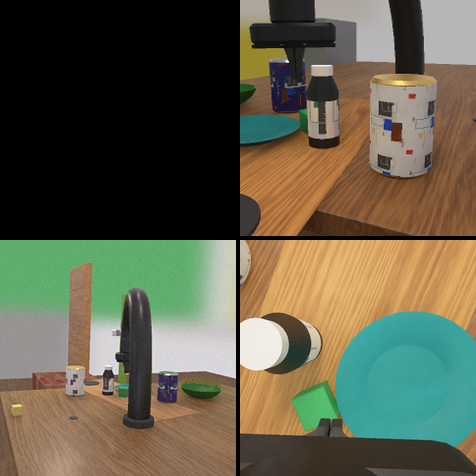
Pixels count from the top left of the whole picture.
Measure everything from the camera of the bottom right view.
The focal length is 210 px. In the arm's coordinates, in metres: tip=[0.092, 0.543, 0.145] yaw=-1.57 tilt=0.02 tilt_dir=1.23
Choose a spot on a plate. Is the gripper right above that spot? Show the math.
Plate: at (412, 380)
Going straight down, the gripper lands at: (337, 401)
Offset right in the picture ≈ 0.080 m
Offset up in the picture ≈ 0.023 m
Picture right, in the arm's axes = (cos(yaw), sin(yaw)) = (cos(-1.57), sin(-1.57)) = (0.001, -1.000)
Picture up, in the arm's axes = (-sin(yaw), cos(yaw)) = (1.000, 0.001)
Move = offset right × picture right + offset up × picture up = 0.080 × (0.001, -1.000) + 0.023 × (1.000, 0.001) = (0.023, -0.080) m
Target = tip + move = (0.092, 0.543) + (0.023, -0.080) = (0.115, 0.463) m
Distance to move = √(0.023² + (-0.080)²) = 0.083 m
Lined up (within 0.02 m)? 0.083 ≥ 0.02, so no
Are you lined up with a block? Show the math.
Block: at (315, 405)
Going straight down, the gripper lands at: (337, 401)
Offset right in the picture ≈ -0.021 m
Offset up in the picture ≈ 0.001 m
Picture right, in the arm's axes = (cos(yaw), sin(yaw)) = (cos(-1.57), sin(-1.57)) = (0.001, -1.000)
Picture up, in the arm's axes = (-sin(yaw), cos(yaw)) = (1.000, 0.001)
Move = offset right × picture right + offset up × picture up = -0.021 × (0.001, -1.000) + 0.001 × (1.000, 0.001) = (0.001, 0.021) m
Target = tip + move = (0.092, 0.543) + (0.001, 0.021) = (0.093, 0.564) m
Distance to move = √(0.001² + 0.021²) = 0.021 m
Lined up (within 0.02 m)? 0.021 ≥ 0.02, so no
